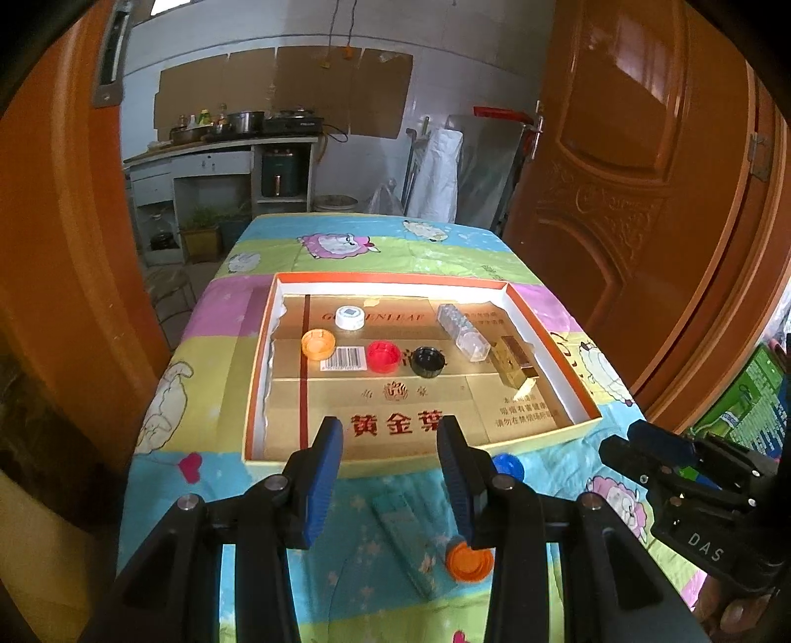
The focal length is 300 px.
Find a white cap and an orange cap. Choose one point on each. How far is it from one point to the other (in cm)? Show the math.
White cap: pixel (350, 318), depth ≈ 30.4 cm
Orange cap: pixel (317, 342), depth ≈ 26.9 cm
Offset in the image plane ≈ 3.6 cm
Depth offset = 30.4 - 26.9 = 3.5 cm
Straight-line distance = √(offset in the image plane² + depth offset²) = √(3.6² + 3.5²) = 5.0 cm
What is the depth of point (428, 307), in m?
0.365
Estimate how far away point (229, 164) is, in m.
1.219
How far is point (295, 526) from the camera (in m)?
0.064
